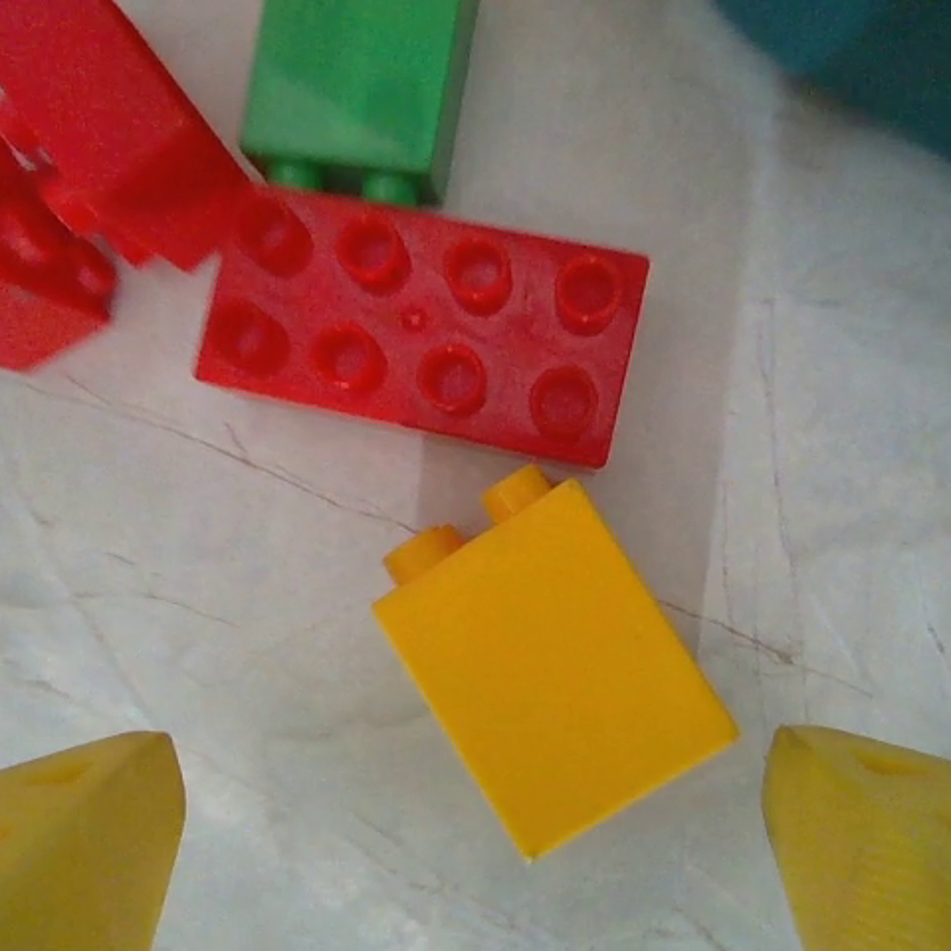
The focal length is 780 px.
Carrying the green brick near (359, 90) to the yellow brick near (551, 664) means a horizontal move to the right in the frame.
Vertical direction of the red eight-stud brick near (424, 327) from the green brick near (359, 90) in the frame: down
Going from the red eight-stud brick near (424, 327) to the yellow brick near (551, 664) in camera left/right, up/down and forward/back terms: 0.7 inches right, 1.8 inches down and 0.6 inches back.
